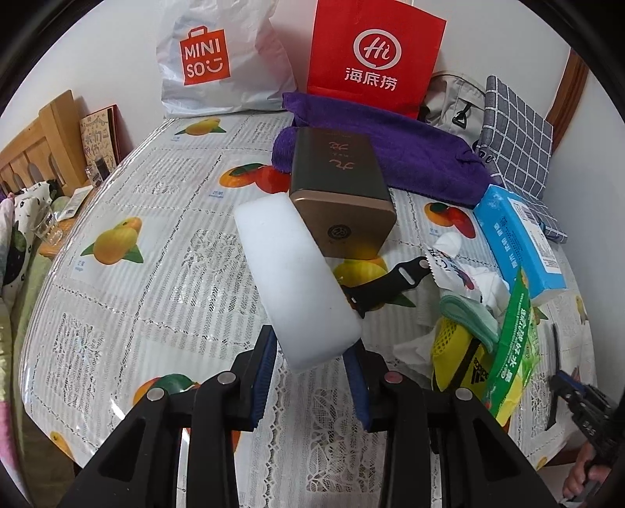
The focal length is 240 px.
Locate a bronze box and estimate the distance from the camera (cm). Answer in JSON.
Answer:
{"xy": [340, 192], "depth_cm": 16.3}

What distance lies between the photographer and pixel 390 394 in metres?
0.07

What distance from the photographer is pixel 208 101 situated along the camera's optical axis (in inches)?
12.22

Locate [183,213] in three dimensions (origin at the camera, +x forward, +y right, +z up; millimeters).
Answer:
(216, -128, 60)

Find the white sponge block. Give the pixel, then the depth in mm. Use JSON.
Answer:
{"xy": [295, 281], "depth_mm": 95}

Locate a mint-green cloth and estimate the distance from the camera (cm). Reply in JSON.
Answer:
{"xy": [473, 317], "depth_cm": 13.3}

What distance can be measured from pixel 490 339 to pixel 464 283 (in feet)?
0.16

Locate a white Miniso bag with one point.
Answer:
(219, 59)

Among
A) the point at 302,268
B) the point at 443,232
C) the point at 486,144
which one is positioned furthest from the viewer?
the point at 486,144

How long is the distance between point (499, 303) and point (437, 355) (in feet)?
0.41

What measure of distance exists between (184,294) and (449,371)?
200mm

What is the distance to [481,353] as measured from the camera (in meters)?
0.14

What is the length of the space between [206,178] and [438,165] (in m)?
0.36

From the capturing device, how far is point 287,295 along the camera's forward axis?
93 mm

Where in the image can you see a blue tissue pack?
(520,242)

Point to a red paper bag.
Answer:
[373, 59]

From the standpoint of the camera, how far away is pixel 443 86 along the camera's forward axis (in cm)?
32.5

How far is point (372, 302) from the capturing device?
190mm

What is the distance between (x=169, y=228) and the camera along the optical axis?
20.5 centimetres

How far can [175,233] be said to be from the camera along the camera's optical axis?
0.20 metres

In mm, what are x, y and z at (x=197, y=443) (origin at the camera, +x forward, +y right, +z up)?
(45, -28, -44)

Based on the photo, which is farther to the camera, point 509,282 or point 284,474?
point 509,282

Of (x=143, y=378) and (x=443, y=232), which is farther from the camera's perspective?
(x=443, y=232)
